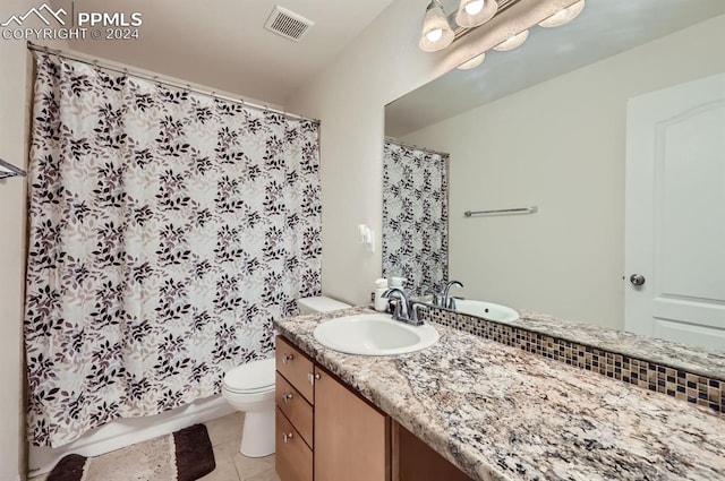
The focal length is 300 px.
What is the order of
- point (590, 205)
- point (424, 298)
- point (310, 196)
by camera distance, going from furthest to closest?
point (310, 196) > point (424, 298) > point (590, 205)

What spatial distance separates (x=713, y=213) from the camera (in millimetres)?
706

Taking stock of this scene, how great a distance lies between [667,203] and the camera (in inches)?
30.4

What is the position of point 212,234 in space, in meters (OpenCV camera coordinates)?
(-0.97, -0.04, 1.91)

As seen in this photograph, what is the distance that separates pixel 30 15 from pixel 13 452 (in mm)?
1989

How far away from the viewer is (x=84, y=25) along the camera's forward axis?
5.69ft

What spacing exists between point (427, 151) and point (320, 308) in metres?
1.17

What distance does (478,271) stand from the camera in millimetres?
1283

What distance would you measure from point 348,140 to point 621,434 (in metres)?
1.86

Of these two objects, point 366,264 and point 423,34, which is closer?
point 423,34

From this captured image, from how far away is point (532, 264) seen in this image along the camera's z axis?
109cm

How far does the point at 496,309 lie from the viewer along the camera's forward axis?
118cm

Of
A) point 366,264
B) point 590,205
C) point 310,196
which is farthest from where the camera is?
point 310,196

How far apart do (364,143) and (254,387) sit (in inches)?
60.3

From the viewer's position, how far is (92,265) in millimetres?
1565

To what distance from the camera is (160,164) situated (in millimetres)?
1746

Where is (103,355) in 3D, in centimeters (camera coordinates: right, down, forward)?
(-140, 62, 159)

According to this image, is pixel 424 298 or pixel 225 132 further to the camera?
pixel 225 132

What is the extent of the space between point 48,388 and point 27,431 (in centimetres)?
23

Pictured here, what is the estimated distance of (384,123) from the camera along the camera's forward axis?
1.68 metres

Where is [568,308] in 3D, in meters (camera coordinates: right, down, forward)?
(0.69, 0.23, 0.99)

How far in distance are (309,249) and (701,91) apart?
2.05 meters
